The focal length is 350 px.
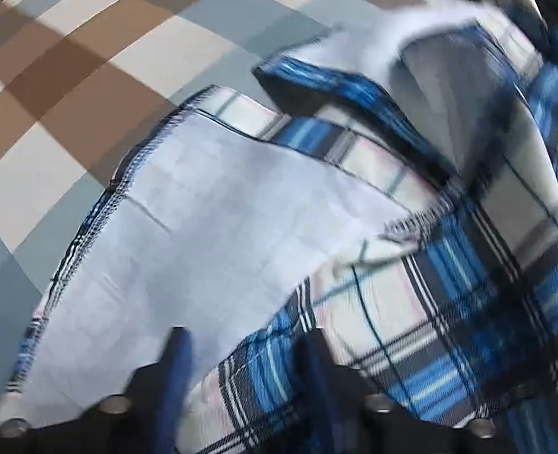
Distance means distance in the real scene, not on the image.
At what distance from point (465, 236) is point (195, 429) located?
125mm

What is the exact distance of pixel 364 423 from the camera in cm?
6.7

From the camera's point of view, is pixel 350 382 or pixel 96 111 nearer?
pixel 350 382

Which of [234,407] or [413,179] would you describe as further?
[413,179]

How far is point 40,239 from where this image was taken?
0.125 meters

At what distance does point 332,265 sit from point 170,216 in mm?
63

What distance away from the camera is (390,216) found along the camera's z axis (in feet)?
0.431

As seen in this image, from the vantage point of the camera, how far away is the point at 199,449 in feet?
0.315

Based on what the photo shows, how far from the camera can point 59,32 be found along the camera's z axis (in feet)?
0.547

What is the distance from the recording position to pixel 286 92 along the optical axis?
157 millimetres

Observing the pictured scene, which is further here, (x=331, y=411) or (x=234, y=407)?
(x=234, y=407)

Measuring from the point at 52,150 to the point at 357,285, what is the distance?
14.8cm

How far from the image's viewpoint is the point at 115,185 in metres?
0.135

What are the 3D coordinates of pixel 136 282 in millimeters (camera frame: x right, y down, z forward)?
(-52, 20, 121)

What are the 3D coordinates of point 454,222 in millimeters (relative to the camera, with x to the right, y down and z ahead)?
(72, -3, 132)

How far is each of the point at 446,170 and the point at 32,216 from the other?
0.181 meters

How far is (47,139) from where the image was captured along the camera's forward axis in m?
0.141

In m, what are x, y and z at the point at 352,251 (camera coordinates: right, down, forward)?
(0.027, 0.009, 0.126)

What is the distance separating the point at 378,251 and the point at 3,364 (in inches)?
6.35

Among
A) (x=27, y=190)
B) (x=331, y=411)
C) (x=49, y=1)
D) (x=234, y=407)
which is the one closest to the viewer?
(x=331, y=411)

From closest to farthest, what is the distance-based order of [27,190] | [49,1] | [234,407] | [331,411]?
[331,411], [234,407], [27,190], [49,1]

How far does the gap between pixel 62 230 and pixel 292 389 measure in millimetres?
111

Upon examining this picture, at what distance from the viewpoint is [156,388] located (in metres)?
0.074
